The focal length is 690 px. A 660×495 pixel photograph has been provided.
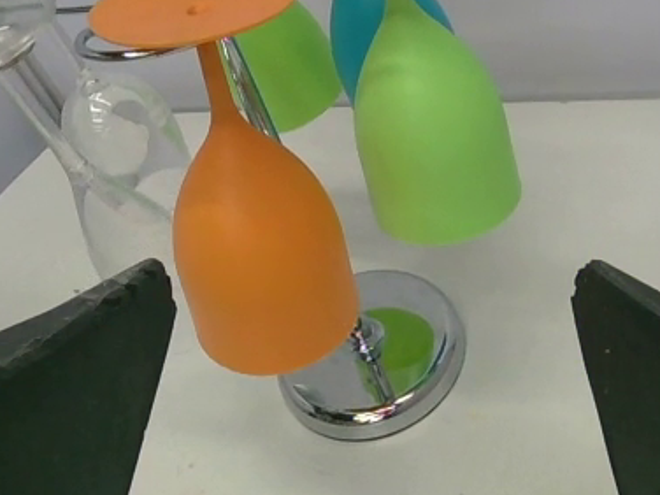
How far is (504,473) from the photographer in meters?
0.439

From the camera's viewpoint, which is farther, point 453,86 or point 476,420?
point 476,420

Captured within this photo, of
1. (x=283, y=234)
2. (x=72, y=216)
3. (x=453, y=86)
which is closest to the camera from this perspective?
(x=283, y=234)

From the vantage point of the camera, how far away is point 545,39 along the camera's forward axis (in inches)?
26.90

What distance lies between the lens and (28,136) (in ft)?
3.434

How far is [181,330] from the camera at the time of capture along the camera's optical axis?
0.622m

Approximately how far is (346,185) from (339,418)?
27.4cm

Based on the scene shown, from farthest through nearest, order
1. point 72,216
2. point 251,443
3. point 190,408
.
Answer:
point 72,216
point 190,408
point 251,443

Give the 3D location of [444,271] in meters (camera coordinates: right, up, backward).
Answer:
(0.097, -0.020, -0.575)

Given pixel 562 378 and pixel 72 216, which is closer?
pixel 562 378

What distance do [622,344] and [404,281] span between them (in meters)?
0.441

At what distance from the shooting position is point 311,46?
0.461m

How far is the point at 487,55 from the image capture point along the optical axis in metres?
0.722

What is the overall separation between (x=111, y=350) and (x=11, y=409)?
31mm

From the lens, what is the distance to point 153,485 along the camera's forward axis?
51.9 centimetres

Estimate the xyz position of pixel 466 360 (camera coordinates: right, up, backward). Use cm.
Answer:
(10.1, -8.4, -50.8)

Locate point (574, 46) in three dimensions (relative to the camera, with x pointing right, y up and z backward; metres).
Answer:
(0.254, 0.208, -0.678)

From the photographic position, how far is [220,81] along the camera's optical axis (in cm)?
26.3

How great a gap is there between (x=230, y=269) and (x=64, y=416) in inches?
7.22

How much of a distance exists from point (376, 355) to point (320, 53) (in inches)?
8.67

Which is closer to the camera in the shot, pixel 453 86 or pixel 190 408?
pixel 453 86

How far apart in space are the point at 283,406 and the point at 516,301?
0.646 ft

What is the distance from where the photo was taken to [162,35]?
0.723 feet
